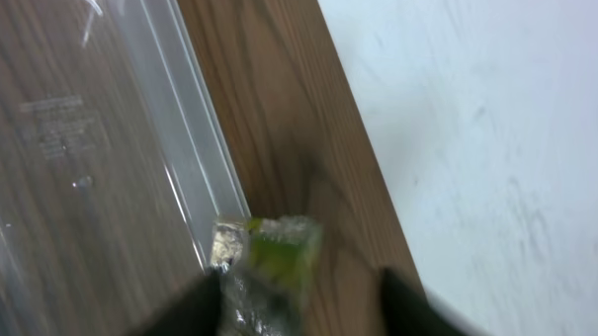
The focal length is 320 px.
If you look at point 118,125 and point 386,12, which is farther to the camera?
point 386,12

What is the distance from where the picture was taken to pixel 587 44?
22.1 centimetres

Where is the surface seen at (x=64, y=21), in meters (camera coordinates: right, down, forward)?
(-0.167, -0.105, 0.228)

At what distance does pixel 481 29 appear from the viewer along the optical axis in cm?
26.5

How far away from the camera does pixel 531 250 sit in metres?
0.29

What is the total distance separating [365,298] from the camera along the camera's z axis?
13.93 inches

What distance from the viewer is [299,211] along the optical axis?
32.1cm

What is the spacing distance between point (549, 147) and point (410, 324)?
270mm

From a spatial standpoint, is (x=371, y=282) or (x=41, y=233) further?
(x=371, y=282)

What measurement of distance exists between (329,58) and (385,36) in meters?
0.07

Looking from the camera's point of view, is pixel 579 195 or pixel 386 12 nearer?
pixel 579 195

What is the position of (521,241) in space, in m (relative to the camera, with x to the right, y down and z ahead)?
(0.209, 0.069, 0.298)

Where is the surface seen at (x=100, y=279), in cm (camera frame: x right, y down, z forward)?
(-13.6, 7.6, 21.7)

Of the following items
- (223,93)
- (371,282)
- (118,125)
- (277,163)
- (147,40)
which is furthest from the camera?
(371,282)

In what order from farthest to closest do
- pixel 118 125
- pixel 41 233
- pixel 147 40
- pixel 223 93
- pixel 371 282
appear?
pixel 371 282 > pixel 223 93 > pixel 147 40 > pixel 118 125 > pixel 41 233

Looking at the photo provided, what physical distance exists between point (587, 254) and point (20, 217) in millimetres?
420

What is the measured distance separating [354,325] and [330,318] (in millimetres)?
34

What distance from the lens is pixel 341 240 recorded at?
346 millimetres

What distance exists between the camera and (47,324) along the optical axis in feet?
0.65

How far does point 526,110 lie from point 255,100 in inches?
9.25

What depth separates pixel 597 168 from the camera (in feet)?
0.78

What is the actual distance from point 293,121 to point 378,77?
0.11m

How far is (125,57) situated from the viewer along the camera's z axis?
24.4 centimetres
